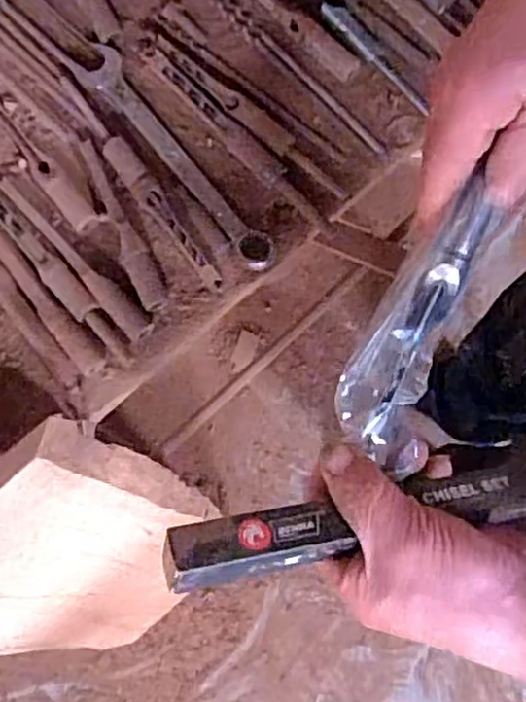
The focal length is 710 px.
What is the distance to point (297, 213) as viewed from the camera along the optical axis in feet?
1.709

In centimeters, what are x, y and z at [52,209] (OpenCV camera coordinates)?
(-15.4, -10.2, 50.5)

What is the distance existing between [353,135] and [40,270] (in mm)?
253

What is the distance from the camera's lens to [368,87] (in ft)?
1.785

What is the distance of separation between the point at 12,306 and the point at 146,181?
0.426 ft

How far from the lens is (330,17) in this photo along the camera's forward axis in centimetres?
54.4

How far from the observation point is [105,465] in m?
0.541

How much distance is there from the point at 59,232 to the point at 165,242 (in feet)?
0.249

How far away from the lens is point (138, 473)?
613mm

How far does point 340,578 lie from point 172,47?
0.403m

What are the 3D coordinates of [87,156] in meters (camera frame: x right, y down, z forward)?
(-0.131, -0.144, 0.517)

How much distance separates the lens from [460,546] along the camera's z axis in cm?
31.5

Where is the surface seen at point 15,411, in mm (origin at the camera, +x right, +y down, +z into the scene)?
(-173, 42, 484)

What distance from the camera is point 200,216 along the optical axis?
0.511 m

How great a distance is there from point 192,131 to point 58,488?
0.280m

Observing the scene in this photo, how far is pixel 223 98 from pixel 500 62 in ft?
0.888

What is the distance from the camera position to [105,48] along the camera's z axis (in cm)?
53.0

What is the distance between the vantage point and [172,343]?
51.0 centimetres
